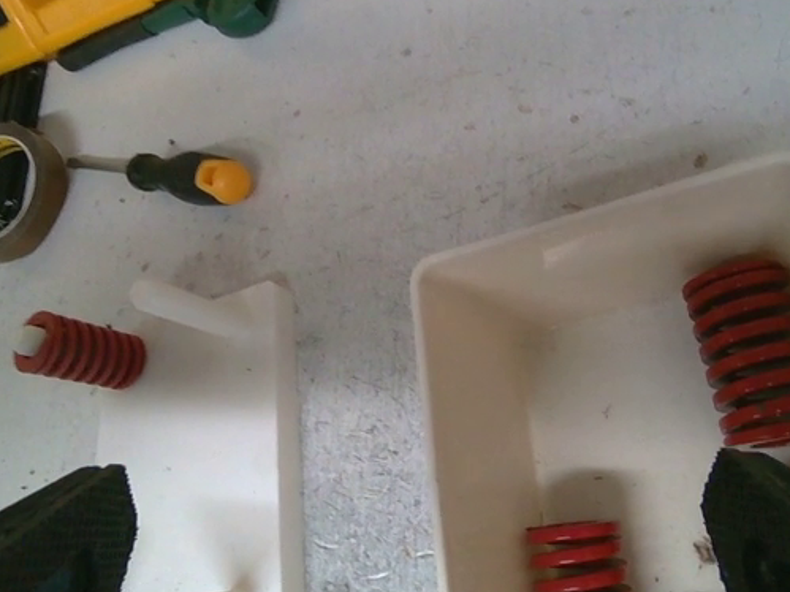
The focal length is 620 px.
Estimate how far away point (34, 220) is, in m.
0.409
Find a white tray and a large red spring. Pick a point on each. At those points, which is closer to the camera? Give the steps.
White tray: at (569, 394), depth ≈ 21.9 cm
Large red spring: at (765, 375), depth ≈ 16.6 cm
Compare the depths: 16.6 < 21.9
Closer to the camera: large red spring
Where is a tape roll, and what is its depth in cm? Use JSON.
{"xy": [2, 184], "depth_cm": 44.2}
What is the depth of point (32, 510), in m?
0.074
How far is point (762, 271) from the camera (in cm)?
17.5
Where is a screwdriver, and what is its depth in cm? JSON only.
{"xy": [200, 178], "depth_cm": 31.6}
